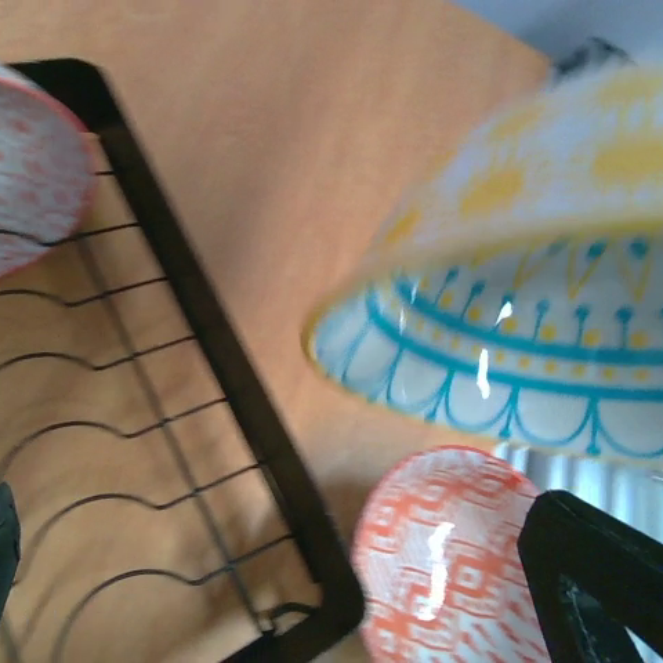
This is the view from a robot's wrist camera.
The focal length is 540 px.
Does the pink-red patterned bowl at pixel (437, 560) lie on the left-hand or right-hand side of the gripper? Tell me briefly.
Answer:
Right, I think.
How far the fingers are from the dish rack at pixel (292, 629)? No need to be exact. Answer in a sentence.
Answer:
The fingertips are 7 in from the dish rack at pixel (292, 629).
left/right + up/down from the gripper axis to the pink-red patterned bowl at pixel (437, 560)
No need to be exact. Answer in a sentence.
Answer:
To center the pink-red patterned bowl at pixel (437, 560) on the tool axis, the gripper moves 4 in right and 7 in down.
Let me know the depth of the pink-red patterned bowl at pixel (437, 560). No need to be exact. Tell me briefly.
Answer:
12 in, roughly.
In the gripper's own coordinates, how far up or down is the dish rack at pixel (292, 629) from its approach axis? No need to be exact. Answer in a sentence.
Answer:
The TCP, moving up or down in the gripper frame to center on the dish rack at pixel (292, 629), needs to go 6 in down.
